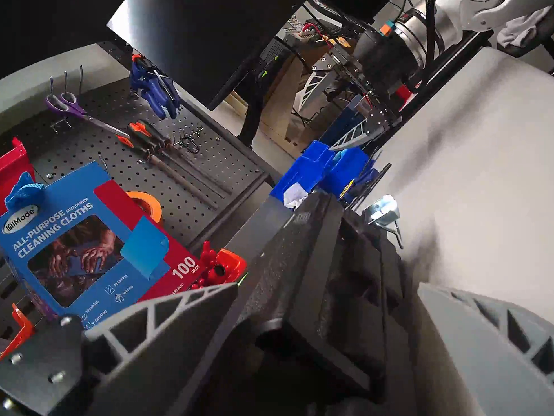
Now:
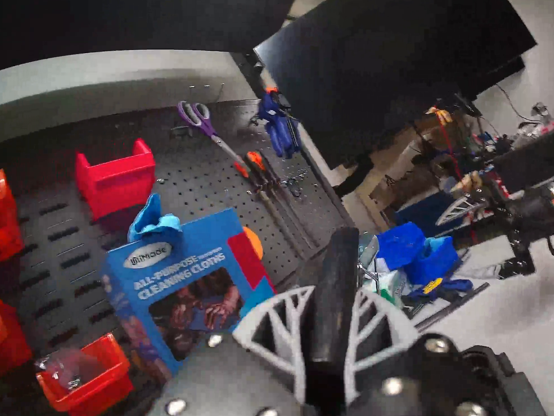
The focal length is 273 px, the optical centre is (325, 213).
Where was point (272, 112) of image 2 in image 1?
[143, 78]
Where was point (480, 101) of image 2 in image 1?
[379, 23]
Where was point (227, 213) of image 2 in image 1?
[90, 168]
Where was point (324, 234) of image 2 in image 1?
[236, 182]
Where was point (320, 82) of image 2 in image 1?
[173, 30]
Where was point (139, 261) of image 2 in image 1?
[12, 225]
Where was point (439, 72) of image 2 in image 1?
out of view
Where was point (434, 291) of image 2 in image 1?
[348, 192]
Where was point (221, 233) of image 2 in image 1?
[87, 186]
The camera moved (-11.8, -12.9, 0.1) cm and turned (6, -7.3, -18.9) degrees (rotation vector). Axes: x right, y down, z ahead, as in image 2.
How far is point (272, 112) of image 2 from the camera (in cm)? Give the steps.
Match in image 1: (143, 78)
Lens distortion: too large to triangulate
Estimated depth ≈ 71.5 cm
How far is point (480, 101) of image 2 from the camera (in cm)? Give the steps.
Match in image 1: (379, 23)
Lens distortion: too large to triangulate
Estimated depth ≈ 196.4 cm
